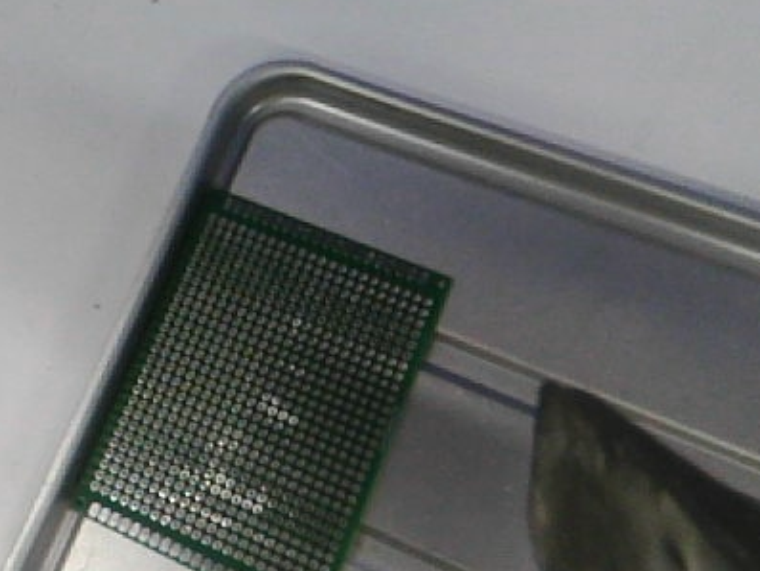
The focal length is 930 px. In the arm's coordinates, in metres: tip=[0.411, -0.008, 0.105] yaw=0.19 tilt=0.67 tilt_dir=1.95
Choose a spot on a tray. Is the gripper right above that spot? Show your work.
Tray: at (429, 140)
Spot straight below the gripper: (309, 481)
Gap right in the picture ≈ 0.031 m
Gap up in the picture ≈ 0.072 m
Picture right, in the arm's axes = (cos(yaw), sin(yaw)) = (cos(0.19), sin(0.19)) = (0.982, 0.189)
Picture up, in the arm's axes = (-sin(yaw), cos(yaw)) = (-0.189, 0.982)
Move = gap right × picture right + gap up × picture up = 0.031 × (0.982, 0.189) + 0.072 × (-0.189, 0.982) = (0.017, 0.077) m
Target = tip + move = (0.411, -0.008) + (0.017, 0.077) = (0.428, 0.069) m
Length of the move = √(0.017² + 0.077²) = 0.079 m
Lined up (within 0.02 m)? 0.079 ≥ 0.02, so no
